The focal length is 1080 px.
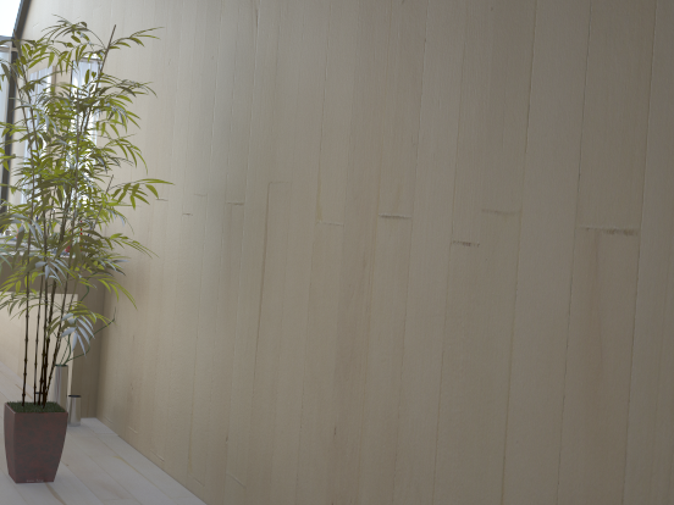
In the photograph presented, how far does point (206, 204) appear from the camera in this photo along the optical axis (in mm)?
4095

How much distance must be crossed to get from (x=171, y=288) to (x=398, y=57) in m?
1.84

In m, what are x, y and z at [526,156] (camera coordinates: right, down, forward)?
(0.42, -0.21, 2.41)

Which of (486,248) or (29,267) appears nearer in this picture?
(486,248)

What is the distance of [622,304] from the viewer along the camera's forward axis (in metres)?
2.14

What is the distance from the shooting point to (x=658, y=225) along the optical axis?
2057 mm

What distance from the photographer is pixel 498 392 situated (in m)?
2.46

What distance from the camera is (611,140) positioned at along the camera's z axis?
2.18 meters

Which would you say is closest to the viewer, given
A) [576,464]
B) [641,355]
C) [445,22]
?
[641,355]

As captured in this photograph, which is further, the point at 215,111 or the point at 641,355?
the point at 215,111

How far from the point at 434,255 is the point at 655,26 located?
853 mm

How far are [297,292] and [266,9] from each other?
102cm

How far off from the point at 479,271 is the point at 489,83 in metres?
0.44

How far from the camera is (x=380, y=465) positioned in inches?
114

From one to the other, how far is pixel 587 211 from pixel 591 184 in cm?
6

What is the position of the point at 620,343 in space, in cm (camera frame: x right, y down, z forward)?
(55, 17, 213)

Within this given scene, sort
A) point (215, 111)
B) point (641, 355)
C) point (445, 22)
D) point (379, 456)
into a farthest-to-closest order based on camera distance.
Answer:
point (215, 111)
point (379, 456)
point (445, 22)
point (641, 355)

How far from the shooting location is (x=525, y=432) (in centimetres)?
238

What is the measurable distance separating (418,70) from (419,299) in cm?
60

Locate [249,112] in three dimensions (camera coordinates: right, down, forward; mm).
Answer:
(-307, -492, 3776)

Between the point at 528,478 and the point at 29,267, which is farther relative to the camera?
the point at 29,267

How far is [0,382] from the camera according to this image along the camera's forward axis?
5.99m

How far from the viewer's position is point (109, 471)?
14.0ft
